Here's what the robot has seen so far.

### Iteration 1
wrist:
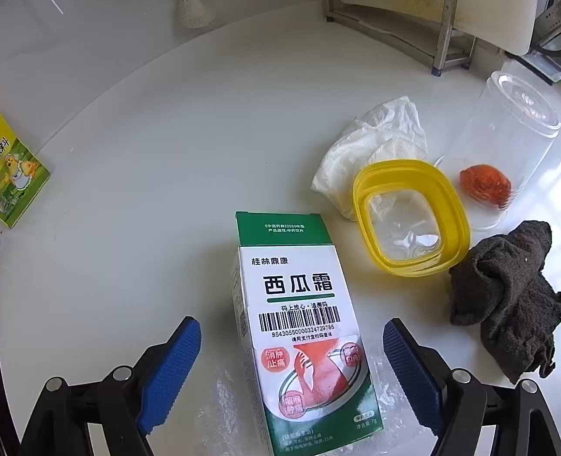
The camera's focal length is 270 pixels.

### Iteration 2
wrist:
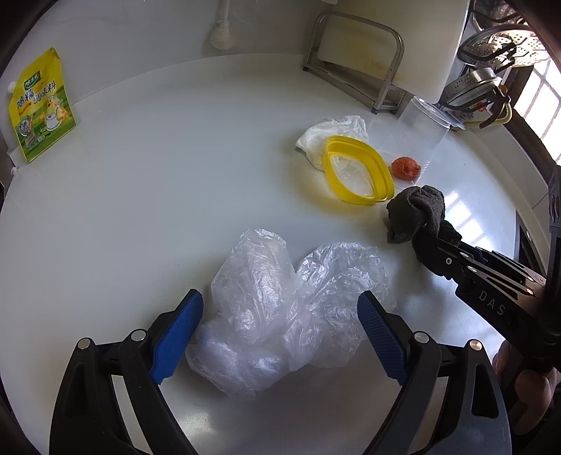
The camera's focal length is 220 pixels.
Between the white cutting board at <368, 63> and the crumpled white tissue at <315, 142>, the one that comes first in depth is the crumpled white tissue.
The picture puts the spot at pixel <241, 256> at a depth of 10.3 centimetres.
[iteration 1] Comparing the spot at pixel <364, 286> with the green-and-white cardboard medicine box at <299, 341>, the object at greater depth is the spot at pixel <364, 286>.
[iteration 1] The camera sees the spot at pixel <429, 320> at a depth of 13.1 centimetres.
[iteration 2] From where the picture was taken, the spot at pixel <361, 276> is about 14.6 centimetres away.
